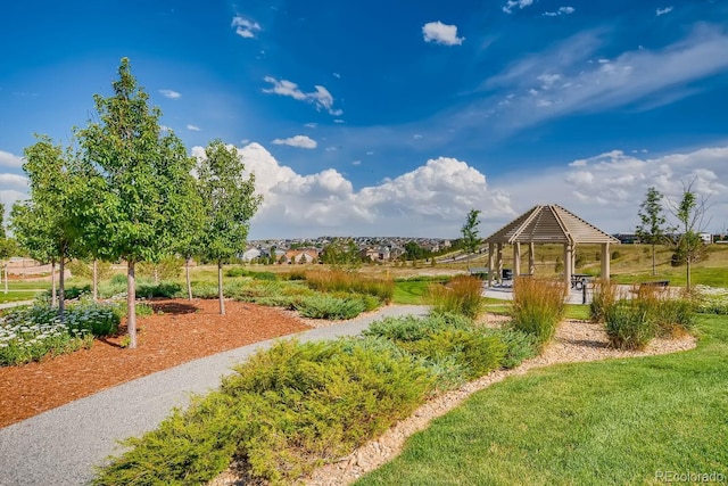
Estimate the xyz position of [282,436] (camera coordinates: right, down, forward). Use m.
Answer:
(-0.63, 1.49, 3.17)

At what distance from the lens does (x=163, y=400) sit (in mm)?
4793

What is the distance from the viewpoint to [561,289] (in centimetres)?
688

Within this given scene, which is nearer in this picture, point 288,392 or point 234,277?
point 288,392

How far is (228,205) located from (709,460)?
32.4 ft

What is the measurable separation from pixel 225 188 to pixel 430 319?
6308mm

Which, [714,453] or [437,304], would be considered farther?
[437,304]

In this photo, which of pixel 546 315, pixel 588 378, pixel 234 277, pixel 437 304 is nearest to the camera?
pixel 588 378

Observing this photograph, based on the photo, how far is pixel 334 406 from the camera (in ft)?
11.1

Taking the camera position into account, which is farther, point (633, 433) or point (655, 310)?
point (655, 310)

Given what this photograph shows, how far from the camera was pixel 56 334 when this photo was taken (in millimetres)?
6770

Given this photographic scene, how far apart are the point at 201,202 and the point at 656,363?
9095 millimetres

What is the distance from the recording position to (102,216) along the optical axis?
21.9 feet

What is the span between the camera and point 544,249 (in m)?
55.0

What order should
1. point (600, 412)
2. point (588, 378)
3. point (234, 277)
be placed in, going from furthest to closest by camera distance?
point (234, 277) > point (588, 378) > point (600, 412)

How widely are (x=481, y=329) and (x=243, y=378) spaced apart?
3919 mm

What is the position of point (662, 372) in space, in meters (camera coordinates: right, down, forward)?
(3.61, 1.57, 4.97)

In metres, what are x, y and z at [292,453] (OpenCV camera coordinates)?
(-0.55, 1.61, 3.16)

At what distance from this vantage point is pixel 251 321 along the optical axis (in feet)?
32.0

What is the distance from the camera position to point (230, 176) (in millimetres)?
10570

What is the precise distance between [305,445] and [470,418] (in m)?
1.56

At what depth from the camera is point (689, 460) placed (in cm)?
294

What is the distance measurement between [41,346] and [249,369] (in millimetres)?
4359
